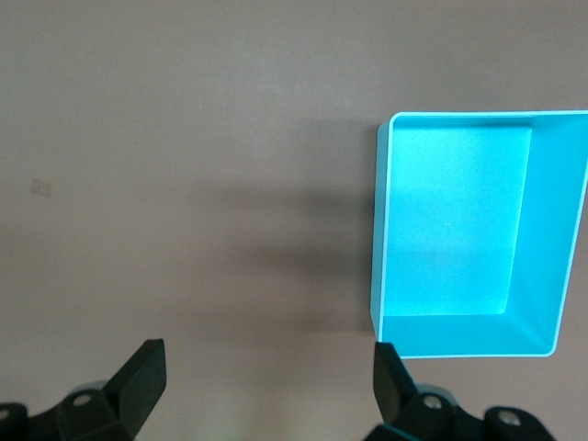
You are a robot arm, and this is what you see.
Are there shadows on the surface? Yes, soft, blurry shadows fall across the surface.
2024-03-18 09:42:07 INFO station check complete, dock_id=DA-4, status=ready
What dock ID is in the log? The dock ID in the log is DA-4.
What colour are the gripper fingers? The gripper fingers are black.
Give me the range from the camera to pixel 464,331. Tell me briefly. Looks like 52.8 centimeters.
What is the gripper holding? Nothing between its fingers.
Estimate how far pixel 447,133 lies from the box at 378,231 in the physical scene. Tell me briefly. 17.3 centimeters or so.
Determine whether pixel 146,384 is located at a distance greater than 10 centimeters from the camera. yes
